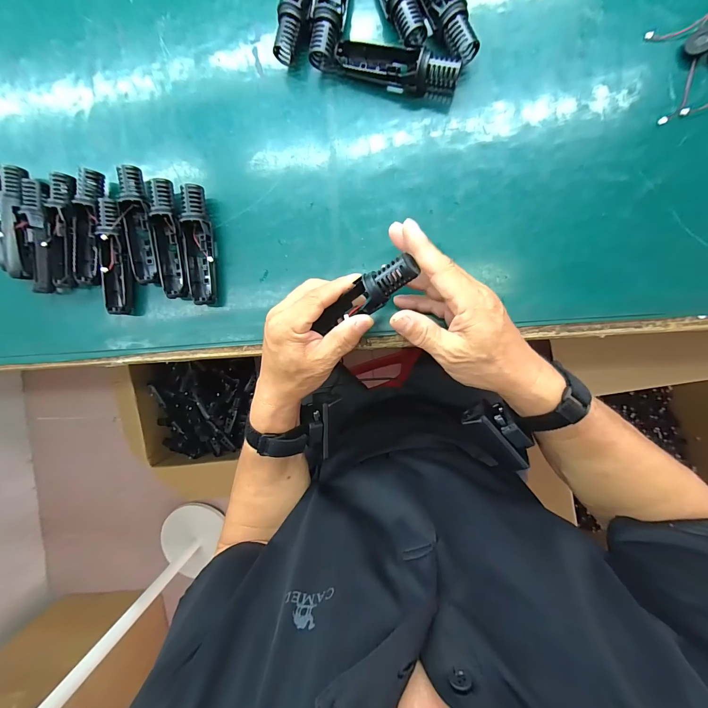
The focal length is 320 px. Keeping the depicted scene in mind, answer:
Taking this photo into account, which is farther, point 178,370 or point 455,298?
point 178,370

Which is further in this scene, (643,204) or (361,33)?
(361,33)

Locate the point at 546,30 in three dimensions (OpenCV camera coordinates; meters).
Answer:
(0.183, -0.307, 0.304)

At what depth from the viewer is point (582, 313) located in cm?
31.5

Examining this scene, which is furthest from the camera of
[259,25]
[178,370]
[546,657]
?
[178,370]

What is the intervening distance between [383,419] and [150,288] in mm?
355

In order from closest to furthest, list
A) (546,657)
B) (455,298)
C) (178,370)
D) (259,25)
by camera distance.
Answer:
(546,657) → (455,298) → (259,25) → (178,370)

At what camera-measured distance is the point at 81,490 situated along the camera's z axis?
142.9 cm

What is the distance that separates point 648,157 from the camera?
0.30 metres

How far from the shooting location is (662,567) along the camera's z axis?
0.23 m

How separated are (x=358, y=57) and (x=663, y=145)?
0.982ft

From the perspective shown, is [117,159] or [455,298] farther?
[117,159]

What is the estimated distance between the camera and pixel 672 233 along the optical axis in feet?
0.98

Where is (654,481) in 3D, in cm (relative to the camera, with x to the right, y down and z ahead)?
(24.9, 10.6, 26.6)

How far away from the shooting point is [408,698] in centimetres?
15.8

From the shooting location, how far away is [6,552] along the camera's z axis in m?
1.22

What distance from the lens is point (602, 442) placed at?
0.879 ft

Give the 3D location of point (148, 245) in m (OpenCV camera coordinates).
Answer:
(-0.232, -0.122, 0.362)

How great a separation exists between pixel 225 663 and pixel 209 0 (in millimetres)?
594

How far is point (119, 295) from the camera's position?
0.37m

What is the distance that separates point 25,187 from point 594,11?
604 mm

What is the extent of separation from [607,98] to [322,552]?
48.0cm

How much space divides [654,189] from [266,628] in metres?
0.49
